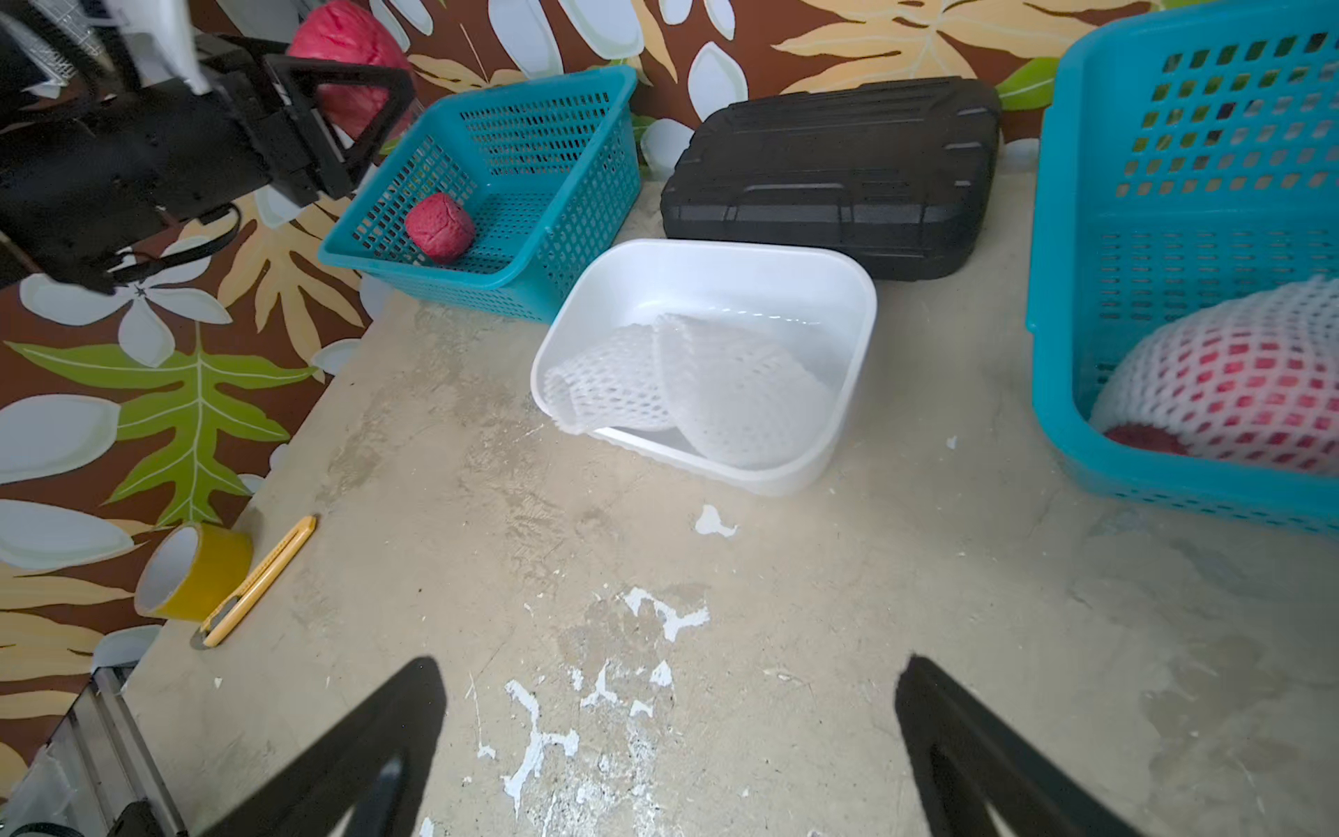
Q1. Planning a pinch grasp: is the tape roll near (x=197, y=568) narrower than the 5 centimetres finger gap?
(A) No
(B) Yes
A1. A

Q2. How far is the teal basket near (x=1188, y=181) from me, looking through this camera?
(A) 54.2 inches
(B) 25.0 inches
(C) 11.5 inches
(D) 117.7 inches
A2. C

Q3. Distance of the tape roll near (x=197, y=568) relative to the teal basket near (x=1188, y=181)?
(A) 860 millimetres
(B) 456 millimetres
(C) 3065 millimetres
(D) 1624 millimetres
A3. A

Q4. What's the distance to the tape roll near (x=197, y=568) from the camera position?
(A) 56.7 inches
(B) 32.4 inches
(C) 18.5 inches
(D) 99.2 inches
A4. C

